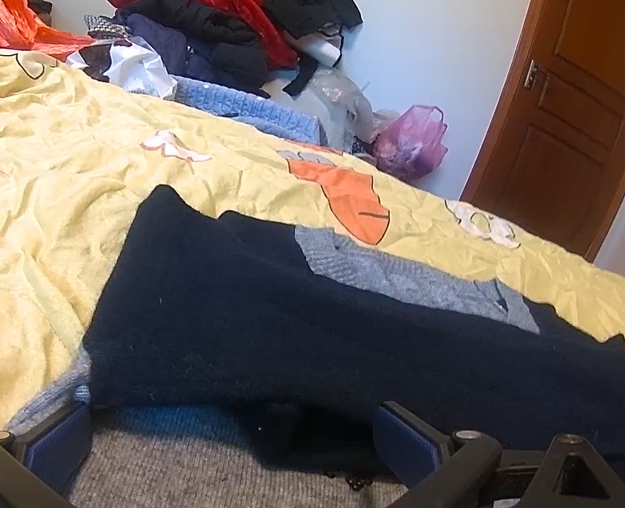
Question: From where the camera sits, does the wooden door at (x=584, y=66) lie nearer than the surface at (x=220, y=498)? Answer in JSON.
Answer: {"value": false}

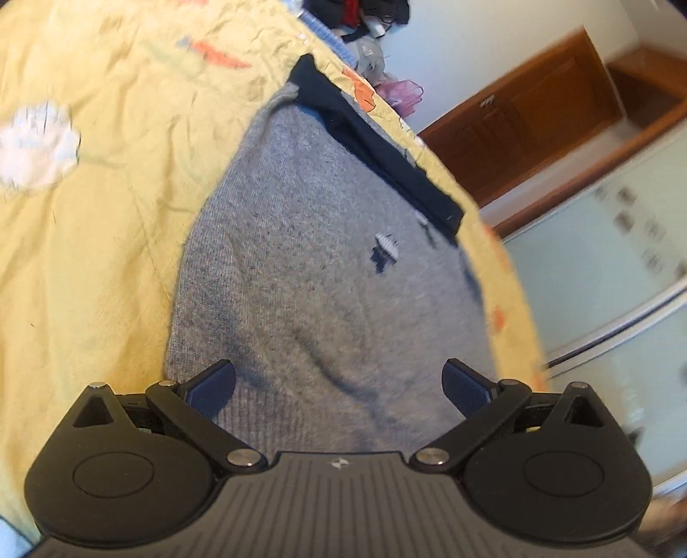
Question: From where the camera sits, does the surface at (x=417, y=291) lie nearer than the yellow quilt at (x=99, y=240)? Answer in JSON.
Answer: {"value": false}

